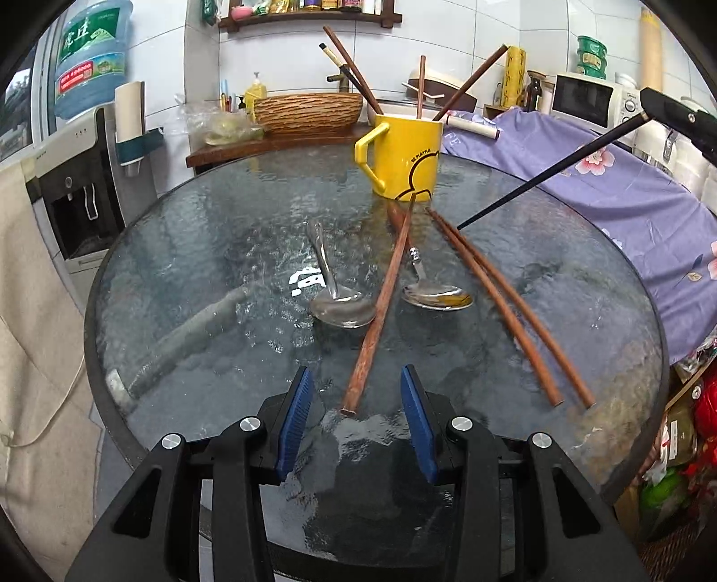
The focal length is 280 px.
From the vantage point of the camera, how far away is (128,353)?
0.441 ft

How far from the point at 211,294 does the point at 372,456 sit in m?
0.154

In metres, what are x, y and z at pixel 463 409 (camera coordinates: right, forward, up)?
(0.053, 0.124, -0.055)

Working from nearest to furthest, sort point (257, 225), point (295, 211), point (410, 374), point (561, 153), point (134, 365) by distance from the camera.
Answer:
point (410, 374) < point (134, 365) < point (257, 225) < point (295, 211) < point (561, 153)

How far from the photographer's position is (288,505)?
8.7 cm

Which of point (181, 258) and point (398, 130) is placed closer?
point (181, 258)

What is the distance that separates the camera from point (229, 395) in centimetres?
12.4

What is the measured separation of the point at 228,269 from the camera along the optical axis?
0.204 m

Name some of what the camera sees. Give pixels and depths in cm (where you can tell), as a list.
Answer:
- black chopstick (551, 172)
- yellow mug (404, 157): 28.2 cm
- round glass table (202, 269)
- brown chopstick (382, 305): 17.7 cm

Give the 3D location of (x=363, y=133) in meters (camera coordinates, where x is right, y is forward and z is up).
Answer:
(0.017, 0.773, 0.544)

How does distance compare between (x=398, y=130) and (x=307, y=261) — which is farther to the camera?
(x=398, y=130)

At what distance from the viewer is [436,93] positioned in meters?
0.823

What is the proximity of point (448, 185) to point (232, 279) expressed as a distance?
0.357 metres

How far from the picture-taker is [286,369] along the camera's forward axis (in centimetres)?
14.0

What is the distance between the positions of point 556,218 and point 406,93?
980 mm

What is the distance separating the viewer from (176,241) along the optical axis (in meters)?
0.241

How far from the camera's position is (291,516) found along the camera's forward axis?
0.274 feet

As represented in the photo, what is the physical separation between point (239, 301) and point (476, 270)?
0.181 m
